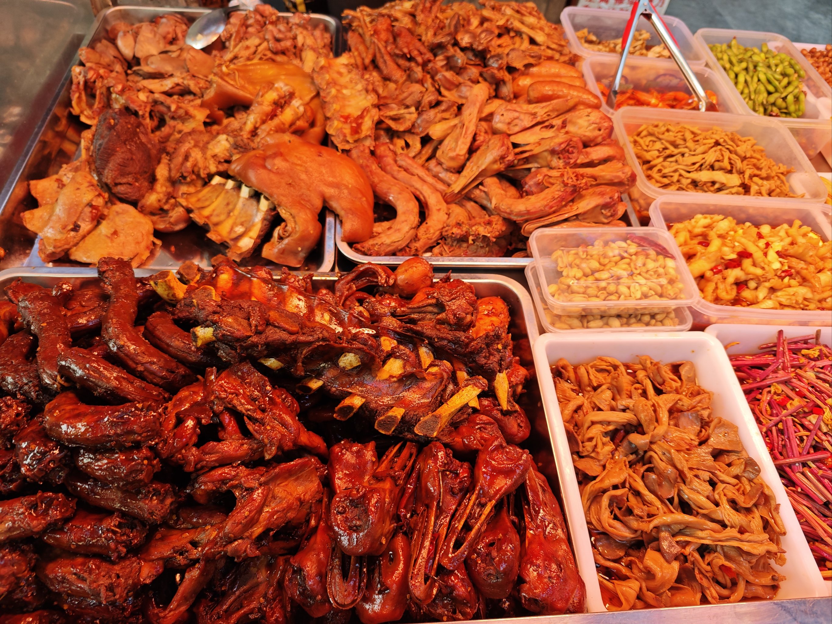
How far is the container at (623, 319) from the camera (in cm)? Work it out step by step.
Endpoints: (524, 274), (692, 322)
Physical size ~ 20.6 cm
Size in pixels = sqrt((692 - 524)**2 + (322 - 274)**2) = 175 px
Focal length ~ 550 px
Distance = focal length * physical size / size in pixels = 550 * 20.6 / 175 = 64.7 cm
